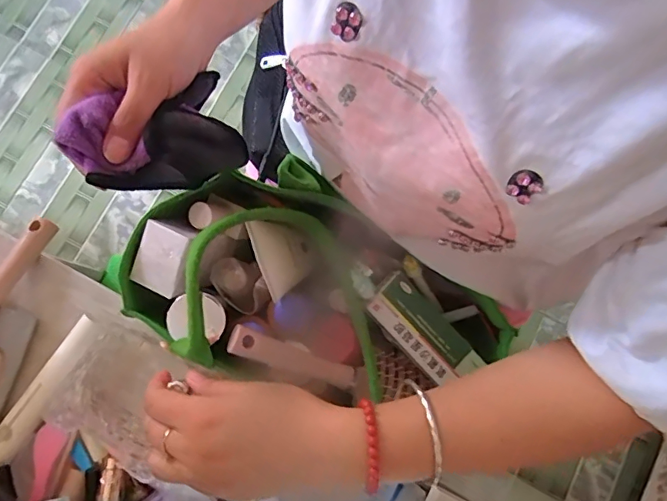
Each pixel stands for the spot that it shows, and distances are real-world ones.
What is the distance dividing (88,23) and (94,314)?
1032 millimetres

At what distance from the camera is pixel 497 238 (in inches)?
11.03

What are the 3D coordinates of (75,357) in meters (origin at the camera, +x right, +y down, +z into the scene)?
(-0.235, 0.097, 0.441)

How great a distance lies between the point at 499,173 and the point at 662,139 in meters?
0.07

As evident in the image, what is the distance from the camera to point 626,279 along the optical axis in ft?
0.93

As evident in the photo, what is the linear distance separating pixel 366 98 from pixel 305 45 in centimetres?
4.5

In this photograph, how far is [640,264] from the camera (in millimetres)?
271

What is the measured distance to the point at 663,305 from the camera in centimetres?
25.3

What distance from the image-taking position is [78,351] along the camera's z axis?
443 millimetres

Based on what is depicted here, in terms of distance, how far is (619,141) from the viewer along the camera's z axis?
201 millimetres

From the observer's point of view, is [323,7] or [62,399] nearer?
[323,7]

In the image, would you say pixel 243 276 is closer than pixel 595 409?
No

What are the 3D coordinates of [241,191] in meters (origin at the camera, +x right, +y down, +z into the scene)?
(-0.101, -0.066, 0.535)

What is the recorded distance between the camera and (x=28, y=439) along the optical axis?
1.423 ft

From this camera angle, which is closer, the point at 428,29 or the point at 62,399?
the point at 428,29

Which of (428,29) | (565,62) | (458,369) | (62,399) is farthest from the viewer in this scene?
(458,369)

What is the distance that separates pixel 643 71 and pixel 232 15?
0.974 ft

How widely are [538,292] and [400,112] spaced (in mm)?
246

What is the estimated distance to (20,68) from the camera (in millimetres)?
1164

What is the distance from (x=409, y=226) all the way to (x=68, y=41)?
1211mm

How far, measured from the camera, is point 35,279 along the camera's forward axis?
0.47 m

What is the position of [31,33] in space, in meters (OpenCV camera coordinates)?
(-0.738, -0.530, 1.182)

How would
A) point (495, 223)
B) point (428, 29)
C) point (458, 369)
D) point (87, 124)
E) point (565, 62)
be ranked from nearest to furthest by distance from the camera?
point (565, 62)
point (428, 29)
point (495, 223)
point (87, 124)
point (458, 369)
